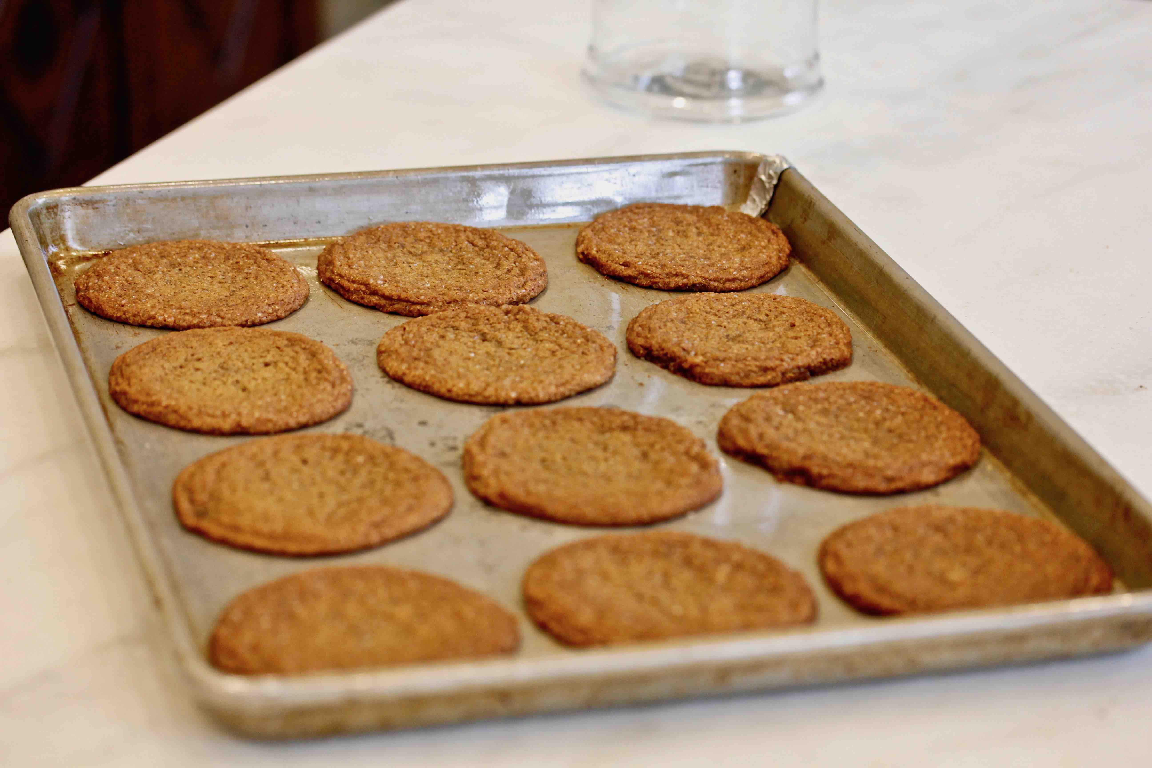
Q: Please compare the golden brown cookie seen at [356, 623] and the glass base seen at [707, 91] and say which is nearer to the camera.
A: the golden brown cookie
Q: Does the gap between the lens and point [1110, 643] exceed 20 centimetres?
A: yes
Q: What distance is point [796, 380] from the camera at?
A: approx. 66.7 centimetres
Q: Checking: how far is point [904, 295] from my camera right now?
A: approx. 67.7 centimetres
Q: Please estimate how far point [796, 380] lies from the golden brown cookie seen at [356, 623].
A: approx. 21.8 centimetres
